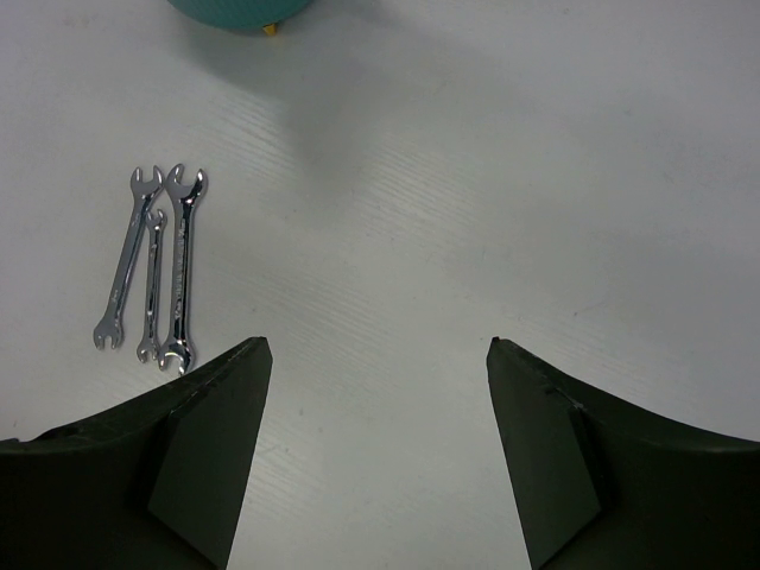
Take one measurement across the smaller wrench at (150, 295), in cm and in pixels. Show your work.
Physical size ≈ 10.5 cm
Edge pixels: (147, 361), (155, 214)
Size in pixels = sqrt((155 - 147)^2 + (361 - 214)^2) = 147 px
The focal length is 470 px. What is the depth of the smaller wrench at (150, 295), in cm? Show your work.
Distance from the camera = focal length * physical size / size in pixels = 470 * 10.5 / 147 = 33.6 cm
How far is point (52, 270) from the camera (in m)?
0.340
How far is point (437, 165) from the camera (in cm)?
32.2
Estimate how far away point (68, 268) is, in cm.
33.8
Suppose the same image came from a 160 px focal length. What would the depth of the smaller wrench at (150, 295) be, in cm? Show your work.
Distance from the camera = focal length * physical size / size in pixels = 160 * 10.5 / 147 = 11.4 cm
